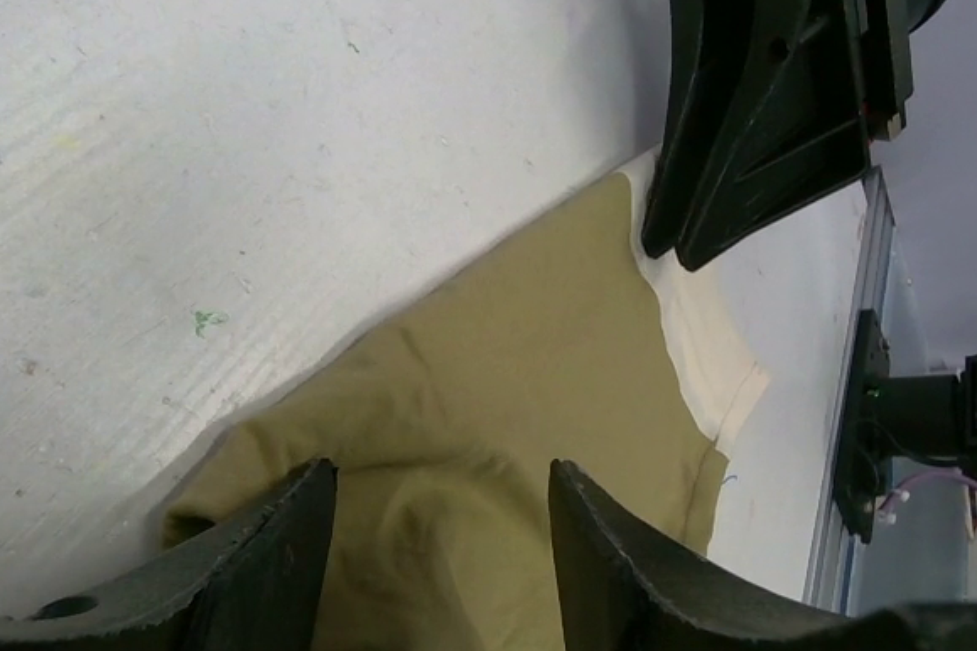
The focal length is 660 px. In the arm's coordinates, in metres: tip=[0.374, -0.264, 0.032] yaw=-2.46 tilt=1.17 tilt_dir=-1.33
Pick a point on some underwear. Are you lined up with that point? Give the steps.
Underwear: at (501, 355)
Spot straight below the gripper: (382, 466)
Offset right in the image ~ 0.044 m
Offset up in the image ~ 0.034 m
Image right, in the arm's axes = (cos(yaw), sin(yaw)) = (cos(-2.46), sin(-2.46)) = (-0.777, -0.630)
Image up, in the arm's axes = (-sin(yaw), cos(yaw)) = (0.630, -0.777)
Move = offset right * image right + offset up * image up = 0.044 * (-0.777, -0.630) + 0.034 * (0.630, -0.777) = (-0.013, -0.054) m
Goal = tip + move = (0.374, -0.264) + (-0.013, -0.054) = (0.361, -0.318) m
Length of the move = sqrt((-0.013)**2 + (-0.054)**2) = 0.056 m
Lined up (within 0.02 m)? 0.056 >= 0.02, so no
